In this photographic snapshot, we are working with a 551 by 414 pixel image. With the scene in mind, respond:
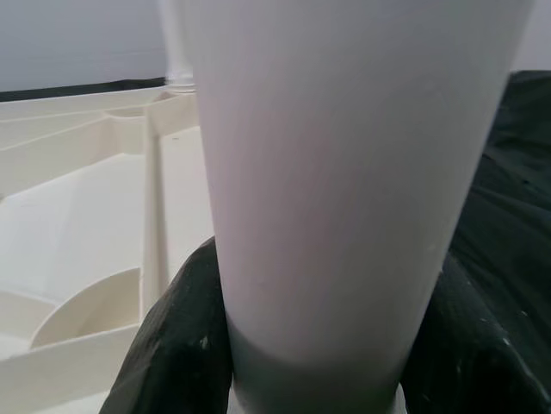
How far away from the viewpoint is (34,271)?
171mm

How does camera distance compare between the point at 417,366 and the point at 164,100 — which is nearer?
the point at 417,366

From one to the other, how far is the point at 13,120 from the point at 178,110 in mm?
144

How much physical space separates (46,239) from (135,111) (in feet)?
0.517

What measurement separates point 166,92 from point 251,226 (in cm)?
29.6

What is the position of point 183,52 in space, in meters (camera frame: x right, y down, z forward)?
(-0.081, -0.135, 0.311)

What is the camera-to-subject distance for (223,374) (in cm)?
6.2

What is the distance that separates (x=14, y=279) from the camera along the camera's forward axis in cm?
16.6

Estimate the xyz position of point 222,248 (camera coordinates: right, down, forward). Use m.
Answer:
(-0.009, 0.007, 0.057)

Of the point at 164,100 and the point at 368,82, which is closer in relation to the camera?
the point at 368,82

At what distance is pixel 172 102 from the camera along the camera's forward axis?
30.4 cm

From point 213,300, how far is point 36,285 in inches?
5.55

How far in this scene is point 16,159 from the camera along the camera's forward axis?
0.833 ft

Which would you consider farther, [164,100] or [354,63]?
[164,100]

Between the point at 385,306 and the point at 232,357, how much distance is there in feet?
0.099

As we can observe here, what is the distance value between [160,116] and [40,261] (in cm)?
16.0

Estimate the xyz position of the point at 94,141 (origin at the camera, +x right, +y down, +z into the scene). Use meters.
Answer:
(-0.147, -0.051, 0.283)

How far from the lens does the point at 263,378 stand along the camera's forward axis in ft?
0.202

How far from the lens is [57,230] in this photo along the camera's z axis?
0.204m

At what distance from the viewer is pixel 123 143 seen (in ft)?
0.949

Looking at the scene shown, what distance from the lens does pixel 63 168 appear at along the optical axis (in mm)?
268

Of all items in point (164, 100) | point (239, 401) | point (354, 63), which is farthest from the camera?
point (164, 100)

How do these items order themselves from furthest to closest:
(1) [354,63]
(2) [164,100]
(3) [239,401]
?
(2) [164,100] → (3) [239,401] → (1) [354,63]
